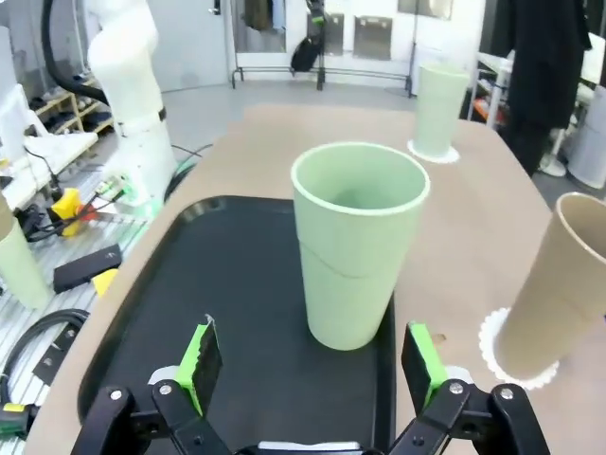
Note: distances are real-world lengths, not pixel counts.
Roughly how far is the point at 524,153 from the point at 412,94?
2.055 metres

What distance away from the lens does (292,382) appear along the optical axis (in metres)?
0.264

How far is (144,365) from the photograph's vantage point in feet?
0.886

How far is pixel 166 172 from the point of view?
0.684 meters

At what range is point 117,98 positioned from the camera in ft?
1.757

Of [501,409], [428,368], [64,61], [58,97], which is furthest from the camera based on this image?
[64,61]

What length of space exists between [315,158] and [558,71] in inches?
74.07

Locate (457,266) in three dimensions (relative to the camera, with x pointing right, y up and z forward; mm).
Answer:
(174, -31, 365)

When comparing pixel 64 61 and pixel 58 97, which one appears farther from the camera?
pixel 64 61

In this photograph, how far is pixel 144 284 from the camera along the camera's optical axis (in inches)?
13.20

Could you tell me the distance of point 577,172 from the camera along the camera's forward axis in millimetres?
2169

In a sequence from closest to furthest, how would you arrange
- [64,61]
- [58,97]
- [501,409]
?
[501,409]
[58,97]
[64,61]

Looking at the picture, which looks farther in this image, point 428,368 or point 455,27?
point 455,27

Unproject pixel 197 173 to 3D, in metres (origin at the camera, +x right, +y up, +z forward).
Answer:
(-0.170, 0.104, 0.518)

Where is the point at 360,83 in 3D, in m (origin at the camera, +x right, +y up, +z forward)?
(0.643, 1.814, 3.689)

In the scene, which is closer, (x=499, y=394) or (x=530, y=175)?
(x=499, y=394)

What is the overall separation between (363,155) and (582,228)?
0.190 meters

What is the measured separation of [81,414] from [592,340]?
0.510m

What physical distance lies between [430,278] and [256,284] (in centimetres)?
18.5

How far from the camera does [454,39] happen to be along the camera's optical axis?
10.115 ft

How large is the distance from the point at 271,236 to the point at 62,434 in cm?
31.1

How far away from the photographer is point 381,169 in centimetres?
24.1

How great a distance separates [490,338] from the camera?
29.0 centimetres
